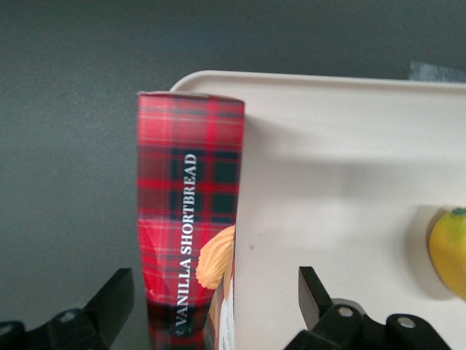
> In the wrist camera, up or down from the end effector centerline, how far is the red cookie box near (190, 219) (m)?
0.046 up
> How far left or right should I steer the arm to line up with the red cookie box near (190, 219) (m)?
0.005 left
